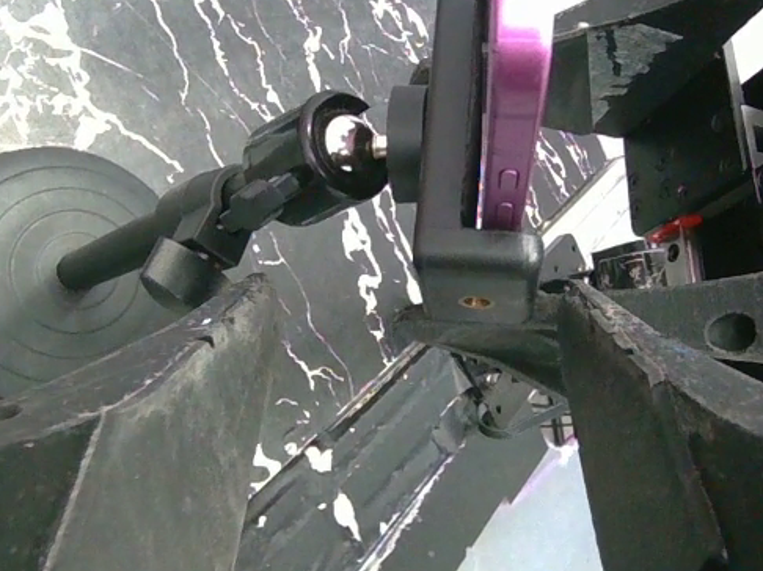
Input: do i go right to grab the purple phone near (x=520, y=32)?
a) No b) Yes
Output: b
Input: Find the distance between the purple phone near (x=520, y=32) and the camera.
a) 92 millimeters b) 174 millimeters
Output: a
